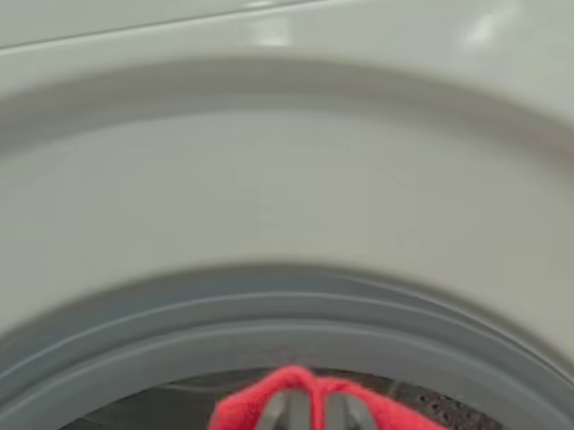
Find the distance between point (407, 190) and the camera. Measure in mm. 205
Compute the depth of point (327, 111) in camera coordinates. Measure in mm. 204
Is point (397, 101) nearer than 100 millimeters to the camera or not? No
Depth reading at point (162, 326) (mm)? 199
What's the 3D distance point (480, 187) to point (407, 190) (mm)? 22
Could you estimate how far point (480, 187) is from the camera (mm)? 207
